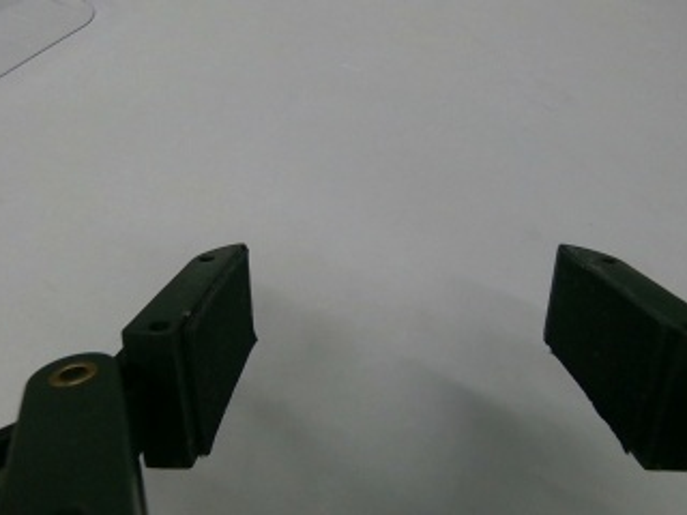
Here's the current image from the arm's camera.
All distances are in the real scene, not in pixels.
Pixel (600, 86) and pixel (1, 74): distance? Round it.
25 cm
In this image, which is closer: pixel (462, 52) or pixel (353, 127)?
pixel (353, 127)
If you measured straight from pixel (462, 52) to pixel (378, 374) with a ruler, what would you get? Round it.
17 cm
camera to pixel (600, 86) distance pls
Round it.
21 cm
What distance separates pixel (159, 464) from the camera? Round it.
7 cm
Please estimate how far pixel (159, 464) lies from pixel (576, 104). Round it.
21 cm
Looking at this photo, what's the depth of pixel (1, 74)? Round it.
18 cm
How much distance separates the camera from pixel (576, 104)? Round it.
20 cm
